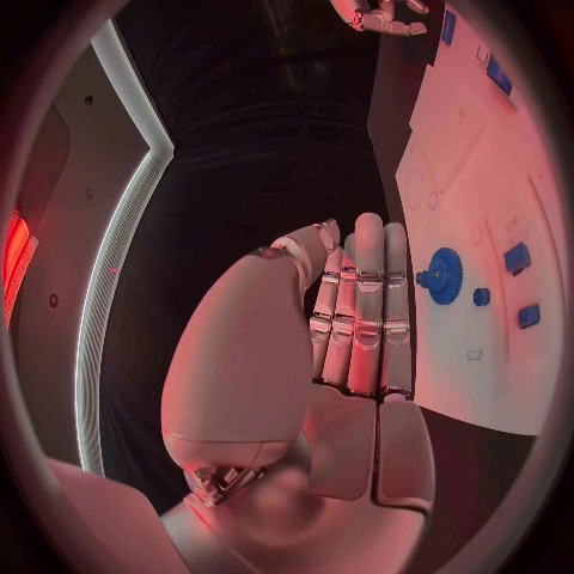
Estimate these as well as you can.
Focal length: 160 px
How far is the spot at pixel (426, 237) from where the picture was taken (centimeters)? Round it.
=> The camera is 20 cm from the spot at pixel (426, 237).
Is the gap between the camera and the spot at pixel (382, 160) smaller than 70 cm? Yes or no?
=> Yes.
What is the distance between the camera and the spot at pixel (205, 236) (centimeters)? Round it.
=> That's 83 cm.
